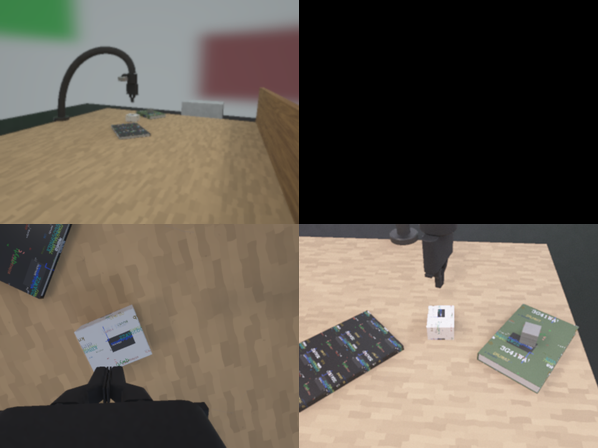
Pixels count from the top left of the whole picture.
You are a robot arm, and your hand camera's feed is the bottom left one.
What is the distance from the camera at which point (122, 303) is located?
23.0cm

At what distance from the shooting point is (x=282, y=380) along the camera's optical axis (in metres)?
0.283

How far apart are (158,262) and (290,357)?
212 millimetres

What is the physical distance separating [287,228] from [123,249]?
0.606 ft

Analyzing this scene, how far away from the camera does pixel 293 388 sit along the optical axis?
28.8 centimetres

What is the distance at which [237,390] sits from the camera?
27.8cm

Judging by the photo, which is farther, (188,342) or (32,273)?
(188,342)

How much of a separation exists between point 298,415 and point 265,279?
20.2cm

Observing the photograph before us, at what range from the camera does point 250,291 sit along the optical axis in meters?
0.247

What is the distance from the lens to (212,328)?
0.252m

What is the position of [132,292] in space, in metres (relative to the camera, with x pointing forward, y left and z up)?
(0.229, 0.021, 0.051)

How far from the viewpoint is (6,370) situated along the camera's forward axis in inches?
9.11

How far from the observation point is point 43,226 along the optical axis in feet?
0.619

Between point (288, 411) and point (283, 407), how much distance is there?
10 millimetres

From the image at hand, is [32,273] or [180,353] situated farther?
[180,353]

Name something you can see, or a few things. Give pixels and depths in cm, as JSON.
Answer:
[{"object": "box", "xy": [113, 339], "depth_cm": 20.1}]

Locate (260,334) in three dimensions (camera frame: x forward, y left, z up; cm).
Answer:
(26.2, -13.9, 0.2)
